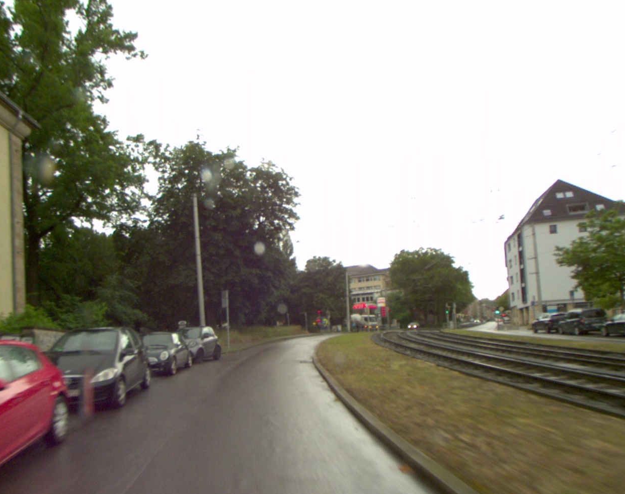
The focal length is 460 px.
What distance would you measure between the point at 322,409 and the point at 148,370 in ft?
15.8

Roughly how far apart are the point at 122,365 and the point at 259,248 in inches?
1220

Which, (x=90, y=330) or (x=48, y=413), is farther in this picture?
(x=90, y=330)

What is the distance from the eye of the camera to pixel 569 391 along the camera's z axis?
10.1 m

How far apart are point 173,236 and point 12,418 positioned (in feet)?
120

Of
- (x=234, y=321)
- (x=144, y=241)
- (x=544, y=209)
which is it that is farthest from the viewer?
(x=544, y=209)

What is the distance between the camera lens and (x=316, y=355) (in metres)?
21.2

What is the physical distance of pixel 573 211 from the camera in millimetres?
85386

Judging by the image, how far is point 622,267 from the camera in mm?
33953

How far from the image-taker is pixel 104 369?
782cm

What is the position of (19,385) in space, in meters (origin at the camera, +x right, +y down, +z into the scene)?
(-3.57, 1.62, 4.84)

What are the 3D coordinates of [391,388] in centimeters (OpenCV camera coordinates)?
(156, 293, 958)

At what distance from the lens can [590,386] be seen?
1027 cm

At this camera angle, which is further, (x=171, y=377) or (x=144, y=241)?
(x=144, y=241)

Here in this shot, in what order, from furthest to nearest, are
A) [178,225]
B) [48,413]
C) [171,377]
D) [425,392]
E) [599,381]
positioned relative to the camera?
[178,225] → [171,377] → [599,381] → [425,392] → [48,413]

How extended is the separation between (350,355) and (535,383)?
28.2ft

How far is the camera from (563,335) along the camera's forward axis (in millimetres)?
35850

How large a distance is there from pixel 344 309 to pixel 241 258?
1790 inches

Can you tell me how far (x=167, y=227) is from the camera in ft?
125

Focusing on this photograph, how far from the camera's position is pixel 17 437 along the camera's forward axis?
4.17 meters

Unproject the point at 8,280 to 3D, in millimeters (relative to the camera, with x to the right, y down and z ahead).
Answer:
(-14075, 1347, 19100)

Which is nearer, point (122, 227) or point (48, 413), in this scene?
point (48, 413)

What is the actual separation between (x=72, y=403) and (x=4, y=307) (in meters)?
14.8
